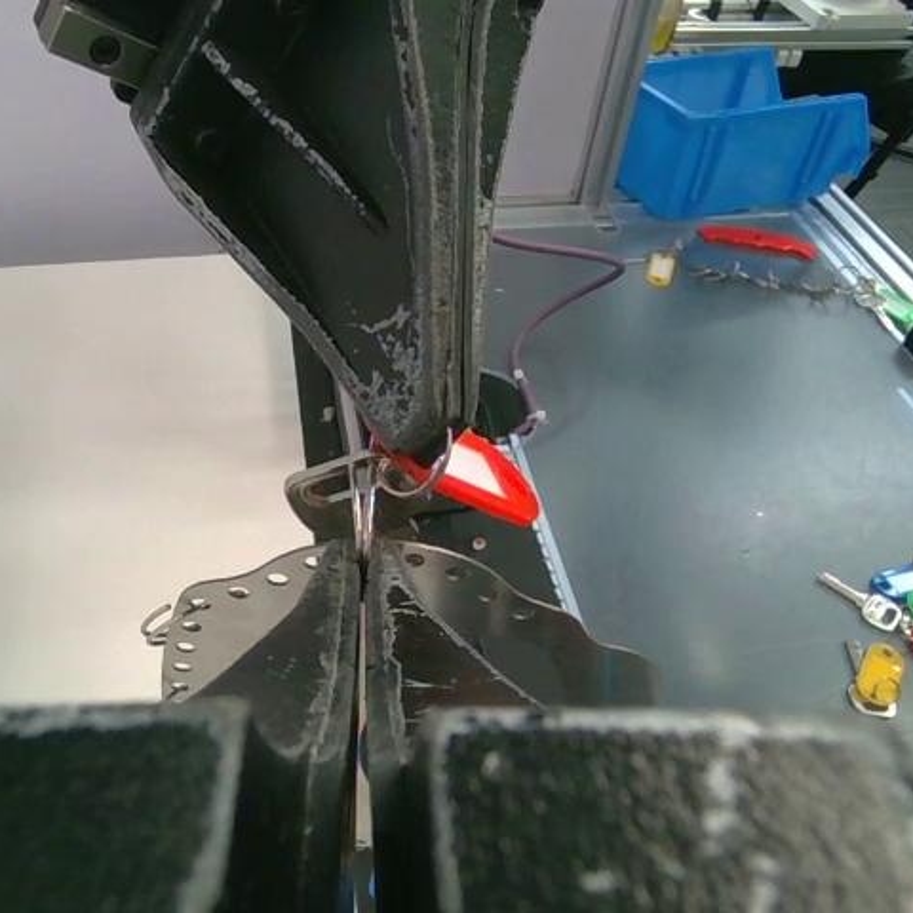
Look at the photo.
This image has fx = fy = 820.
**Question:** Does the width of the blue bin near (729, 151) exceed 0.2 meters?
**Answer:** Yes

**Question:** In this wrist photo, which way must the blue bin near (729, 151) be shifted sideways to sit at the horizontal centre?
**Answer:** Left

